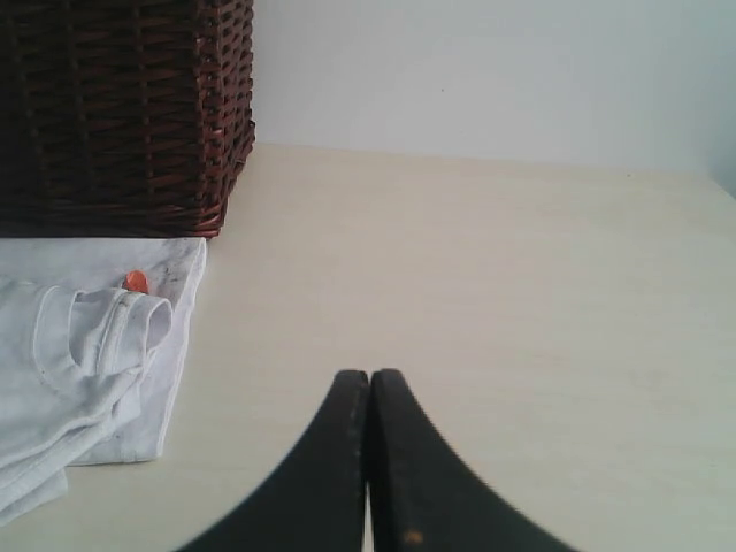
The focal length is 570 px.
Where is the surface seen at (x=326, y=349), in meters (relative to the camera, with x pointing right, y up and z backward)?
(-0.027, -0.065, -0.383)

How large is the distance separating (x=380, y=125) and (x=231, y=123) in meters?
0.20

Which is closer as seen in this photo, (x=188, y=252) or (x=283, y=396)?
(x=283, y=396)

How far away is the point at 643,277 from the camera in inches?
19.26

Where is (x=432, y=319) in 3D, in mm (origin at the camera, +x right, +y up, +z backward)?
(50, -48, -419)

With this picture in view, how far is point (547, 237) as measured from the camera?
532mm

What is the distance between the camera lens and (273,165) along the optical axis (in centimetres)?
61.4

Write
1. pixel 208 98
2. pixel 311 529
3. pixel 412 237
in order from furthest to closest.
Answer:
1. pixel 412 237
2. pixel 208 98
3. pixel 311 529

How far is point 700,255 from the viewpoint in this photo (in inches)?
20.82

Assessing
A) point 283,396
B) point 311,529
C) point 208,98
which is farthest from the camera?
point 208,98

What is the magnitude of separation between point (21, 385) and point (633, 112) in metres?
0.63

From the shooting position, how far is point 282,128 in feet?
2.15

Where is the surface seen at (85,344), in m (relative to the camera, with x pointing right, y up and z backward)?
(-0.163, -0.053, -0.332)

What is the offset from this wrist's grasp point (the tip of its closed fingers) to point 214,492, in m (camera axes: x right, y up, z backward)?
(-0.079, -0.088, -0.171)

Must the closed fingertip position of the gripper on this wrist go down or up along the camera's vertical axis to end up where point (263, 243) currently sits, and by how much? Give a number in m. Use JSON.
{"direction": "up", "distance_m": 0.043}

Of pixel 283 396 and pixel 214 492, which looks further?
pixel 283 396

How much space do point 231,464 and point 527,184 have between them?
0.45 metres

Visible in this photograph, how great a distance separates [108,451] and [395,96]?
1.524 ft

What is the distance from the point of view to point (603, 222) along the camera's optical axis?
1.853ft

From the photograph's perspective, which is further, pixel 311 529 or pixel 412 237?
pixel 412 237

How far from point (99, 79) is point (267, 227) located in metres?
0.18

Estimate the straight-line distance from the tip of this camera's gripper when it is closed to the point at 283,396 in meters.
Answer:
0.24

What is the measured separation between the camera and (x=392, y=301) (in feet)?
1.42

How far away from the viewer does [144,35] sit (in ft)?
1.24

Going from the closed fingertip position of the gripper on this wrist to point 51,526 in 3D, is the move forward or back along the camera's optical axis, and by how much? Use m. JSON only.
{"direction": "forward", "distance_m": 0.149}

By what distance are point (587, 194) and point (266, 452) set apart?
45.3 centimetres

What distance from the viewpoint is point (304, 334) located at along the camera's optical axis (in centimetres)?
39.4
